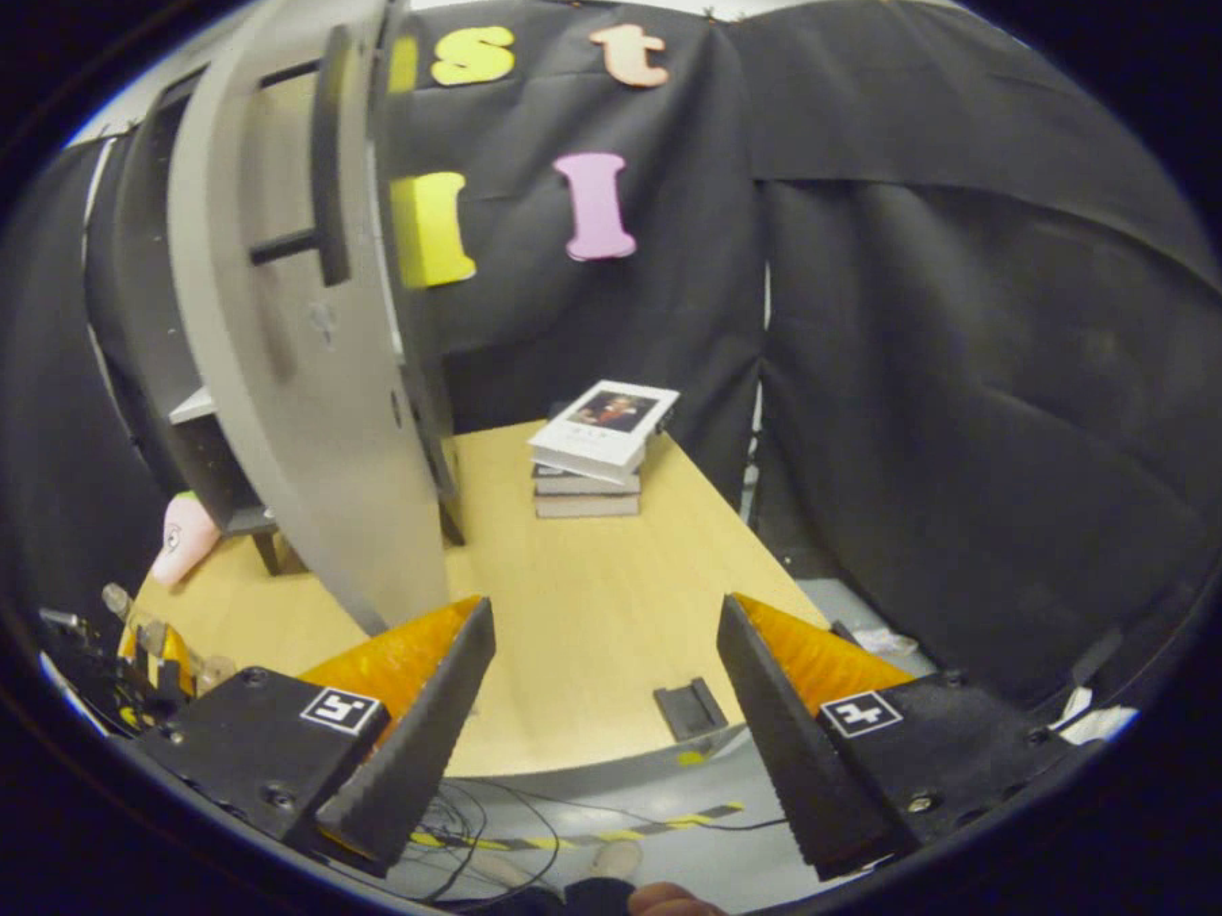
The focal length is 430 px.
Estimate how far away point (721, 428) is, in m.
1.124
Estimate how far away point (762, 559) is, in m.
0.530
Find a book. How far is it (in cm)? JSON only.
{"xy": [555, 481], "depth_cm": 62.0}
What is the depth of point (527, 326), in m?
0.883
